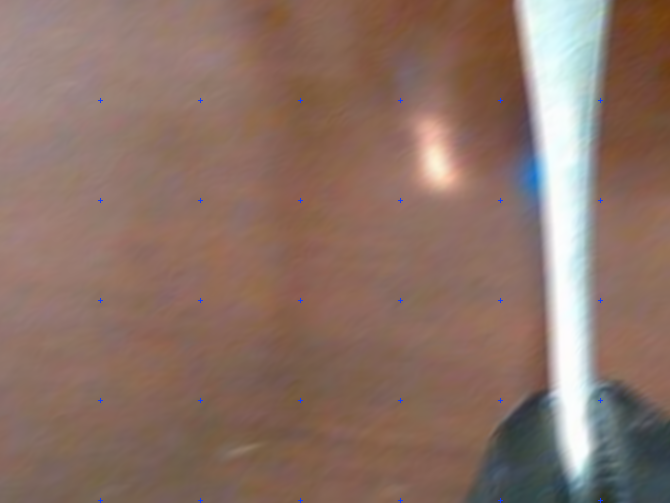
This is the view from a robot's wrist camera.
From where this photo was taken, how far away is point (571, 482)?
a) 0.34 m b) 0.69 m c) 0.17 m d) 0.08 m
d
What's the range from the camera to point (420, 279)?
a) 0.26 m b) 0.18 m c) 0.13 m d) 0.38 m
b
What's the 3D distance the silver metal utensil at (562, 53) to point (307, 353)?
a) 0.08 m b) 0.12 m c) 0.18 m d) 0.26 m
a
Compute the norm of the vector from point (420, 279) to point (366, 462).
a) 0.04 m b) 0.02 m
a
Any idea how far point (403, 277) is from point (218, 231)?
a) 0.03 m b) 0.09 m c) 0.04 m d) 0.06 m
c
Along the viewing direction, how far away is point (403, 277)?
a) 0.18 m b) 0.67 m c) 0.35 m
a
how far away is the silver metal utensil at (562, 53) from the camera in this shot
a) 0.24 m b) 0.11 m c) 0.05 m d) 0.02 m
b
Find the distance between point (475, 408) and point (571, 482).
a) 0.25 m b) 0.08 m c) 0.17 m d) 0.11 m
b
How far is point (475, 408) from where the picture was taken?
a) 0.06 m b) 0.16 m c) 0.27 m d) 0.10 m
b
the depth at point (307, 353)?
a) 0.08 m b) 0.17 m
b
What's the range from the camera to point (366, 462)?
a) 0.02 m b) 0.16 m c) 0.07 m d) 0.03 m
b
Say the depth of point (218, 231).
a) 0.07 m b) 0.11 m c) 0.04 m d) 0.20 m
d
